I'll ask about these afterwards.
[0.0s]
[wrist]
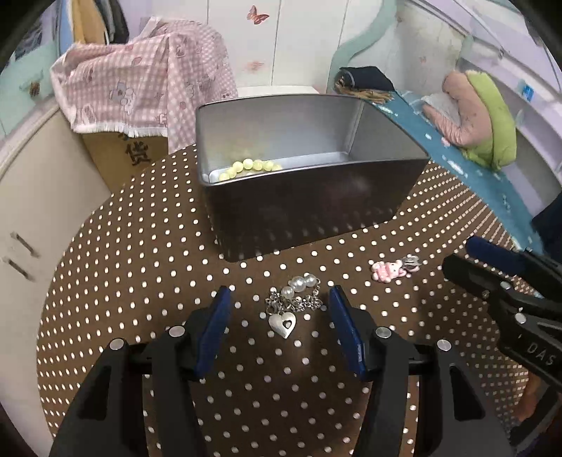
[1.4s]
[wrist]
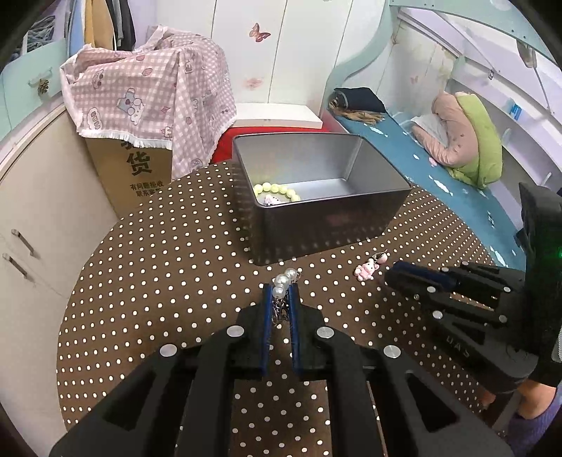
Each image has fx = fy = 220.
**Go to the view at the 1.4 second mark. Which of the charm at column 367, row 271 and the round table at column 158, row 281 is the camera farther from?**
The charm is further.

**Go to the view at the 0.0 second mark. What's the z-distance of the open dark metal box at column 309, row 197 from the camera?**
Somewhere near 10.9 centimeters.

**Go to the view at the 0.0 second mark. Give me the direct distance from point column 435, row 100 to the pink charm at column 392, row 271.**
~152.0 centimeters

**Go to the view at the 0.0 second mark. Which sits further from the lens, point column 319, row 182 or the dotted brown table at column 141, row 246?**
Probably the dotted brown table at column 141, row 246.

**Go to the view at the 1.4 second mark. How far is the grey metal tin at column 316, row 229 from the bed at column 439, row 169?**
Estimated: 131.9 centimeters.

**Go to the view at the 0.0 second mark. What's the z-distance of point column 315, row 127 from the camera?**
I'd say 17.7 centimeters.

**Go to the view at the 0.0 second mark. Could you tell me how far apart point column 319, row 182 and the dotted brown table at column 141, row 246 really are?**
Close to 13.4 centimeters.

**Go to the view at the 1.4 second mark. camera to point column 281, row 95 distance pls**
122.6 centimeters from the camera.

